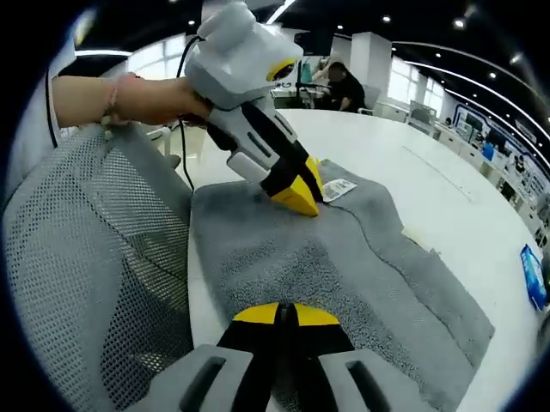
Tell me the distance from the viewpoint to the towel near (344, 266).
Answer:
14 cm
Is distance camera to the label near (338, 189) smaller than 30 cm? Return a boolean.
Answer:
True
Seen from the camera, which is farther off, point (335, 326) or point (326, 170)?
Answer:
Point (326, 170)
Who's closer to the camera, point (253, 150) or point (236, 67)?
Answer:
Point (236, 67)
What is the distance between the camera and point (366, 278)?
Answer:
13 cm
